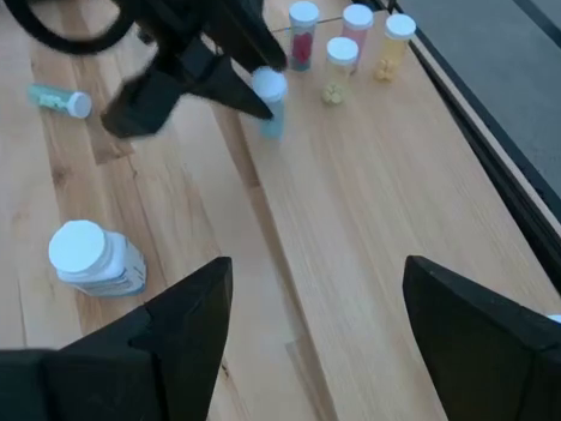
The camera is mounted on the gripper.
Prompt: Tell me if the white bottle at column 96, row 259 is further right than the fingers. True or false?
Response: false

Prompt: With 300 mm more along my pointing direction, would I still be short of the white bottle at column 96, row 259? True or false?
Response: false

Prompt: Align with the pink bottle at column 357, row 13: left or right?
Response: Right.

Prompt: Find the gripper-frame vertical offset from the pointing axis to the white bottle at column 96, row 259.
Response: It's 2.9 in down.

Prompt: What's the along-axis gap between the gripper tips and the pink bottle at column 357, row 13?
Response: It's 11.2 in.

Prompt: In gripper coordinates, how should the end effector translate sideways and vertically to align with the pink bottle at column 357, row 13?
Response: It's 2.0 in right and 3.7 in up.

